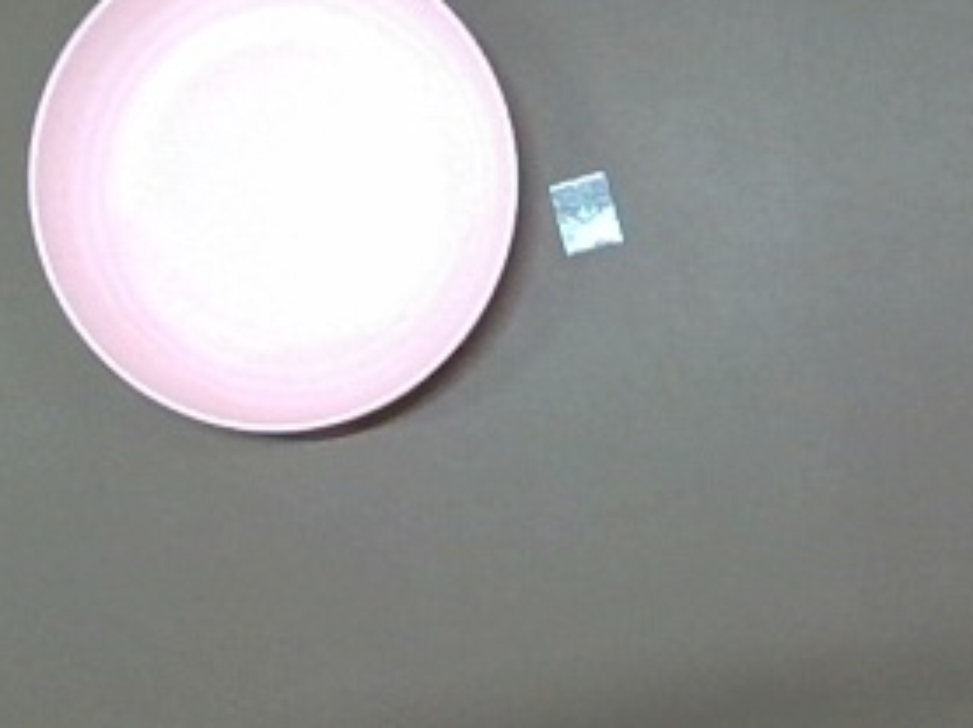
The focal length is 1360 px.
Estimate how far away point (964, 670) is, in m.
0.563
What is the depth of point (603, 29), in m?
0.554
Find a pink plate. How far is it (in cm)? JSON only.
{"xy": [274, 176], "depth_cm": 56.0}
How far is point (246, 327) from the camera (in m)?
0.565
